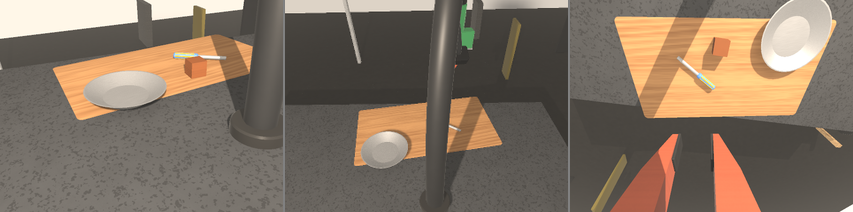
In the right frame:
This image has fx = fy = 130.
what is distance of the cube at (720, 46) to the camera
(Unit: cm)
31.1 centimeters.

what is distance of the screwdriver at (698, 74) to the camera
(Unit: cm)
36.8 centimeters.

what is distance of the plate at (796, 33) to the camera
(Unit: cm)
33.8 centimeters.

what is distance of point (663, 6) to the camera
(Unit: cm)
29.1 centimeters.

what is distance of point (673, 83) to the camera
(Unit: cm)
39.2 centimeters.

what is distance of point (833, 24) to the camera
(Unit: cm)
33.6 centimeters.

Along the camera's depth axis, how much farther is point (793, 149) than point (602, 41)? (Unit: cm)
181.3 centimeters.

